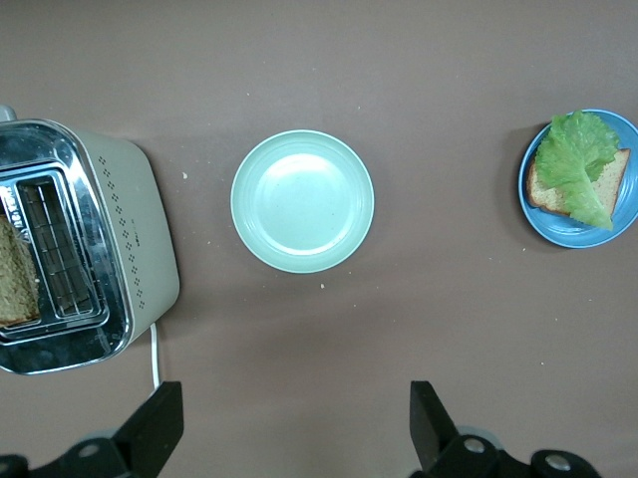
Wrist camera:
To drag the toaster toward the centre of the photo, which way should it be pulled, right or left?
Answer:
Right
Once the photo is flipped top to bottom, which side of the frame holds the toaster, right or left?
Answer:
Left
